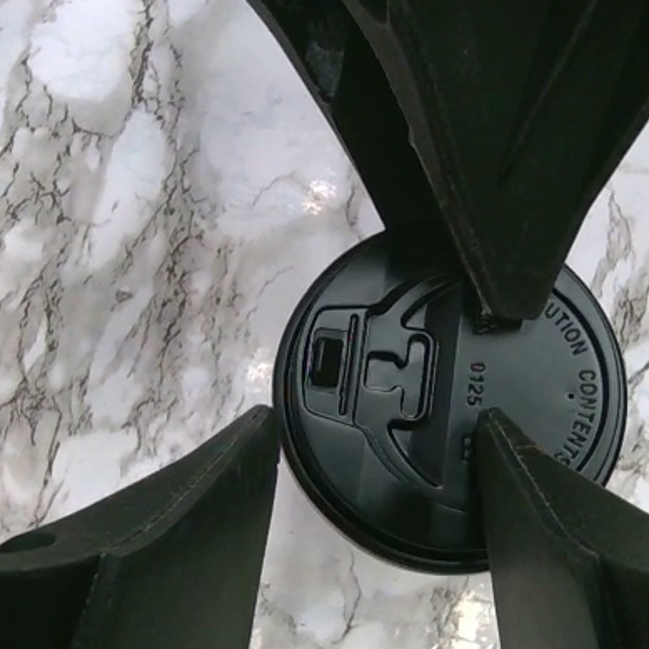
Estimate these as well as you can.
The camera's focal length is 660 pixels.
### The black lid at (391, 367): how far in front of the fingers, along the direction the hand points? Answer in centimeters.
1.5 cm

